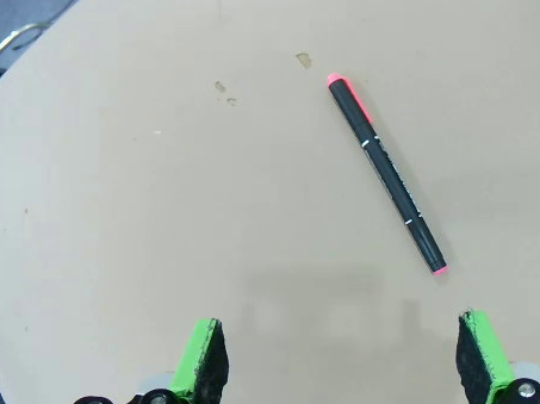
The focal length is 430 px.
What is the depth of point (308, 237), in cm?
25.4
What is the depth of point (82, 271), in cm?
27.6
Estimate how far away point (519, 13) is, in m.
0.249
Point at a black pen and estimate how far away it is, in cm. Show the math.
Pixel: (386, 174)
Edges: (333, 74), (443, 271)
Span in the image = √((443 - 333)² + (271 - 74)²) = 226 px
Physical span ≈ 13.6 cm
Distance from the camera = focal length · physical span / span in the image = 430 · 13.6 / 226 = 25.9 cm
